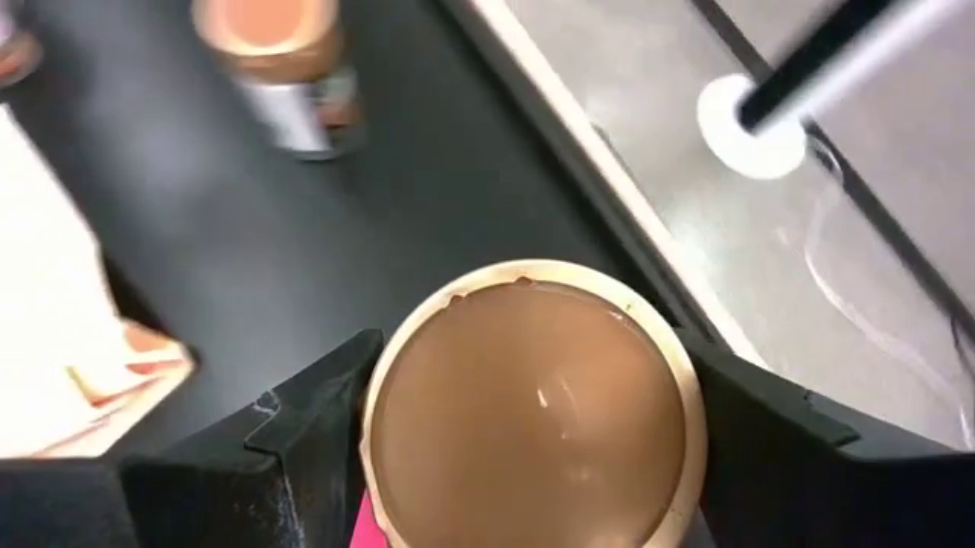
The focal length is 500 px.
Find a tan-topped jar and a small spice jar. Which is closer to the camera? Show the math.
Tan-topped jar: at (533, 446), depth ~ 8.3 cm
Small spice jar: at (276, 38), depth ~ 24.4 cm
Depths: 8.3 < 24.4
Answer: tan-topped jar
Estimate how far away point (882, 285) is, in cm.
130.4
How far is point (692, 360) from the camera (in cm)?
9.0
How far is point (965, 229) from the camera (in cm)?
137.2
